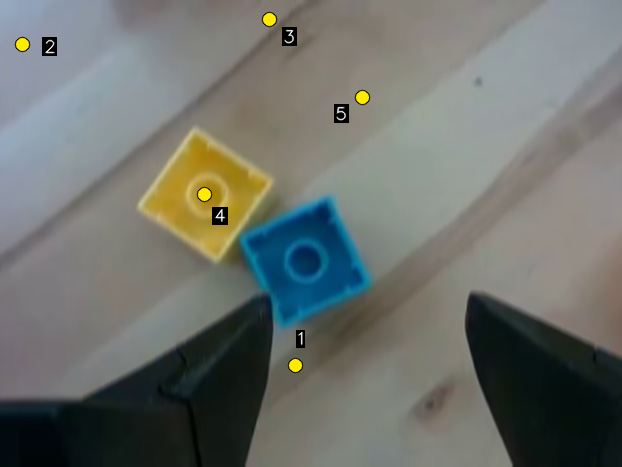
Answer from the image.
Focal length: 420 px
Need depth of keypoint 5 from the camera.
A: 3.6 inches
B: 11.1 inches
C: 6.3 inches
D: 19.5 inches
C
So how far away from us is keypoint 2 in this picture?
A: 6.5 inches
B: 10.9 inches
A
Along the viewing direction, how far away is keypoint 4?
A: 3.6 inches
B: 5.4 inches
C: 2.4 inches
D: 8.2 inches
B
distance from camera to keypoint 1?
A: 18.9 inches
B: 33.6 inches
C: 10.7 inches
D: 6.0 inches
D
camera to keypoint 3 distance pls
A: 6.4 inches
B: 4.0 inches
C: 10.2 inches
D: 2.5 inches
A
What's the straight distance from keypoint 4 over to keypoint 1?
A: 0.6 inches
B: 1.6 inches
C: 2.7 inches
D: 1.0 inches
C
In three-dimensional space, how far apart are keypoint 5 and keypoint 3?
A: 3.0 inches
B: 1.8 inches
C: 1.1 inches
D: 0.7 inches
B
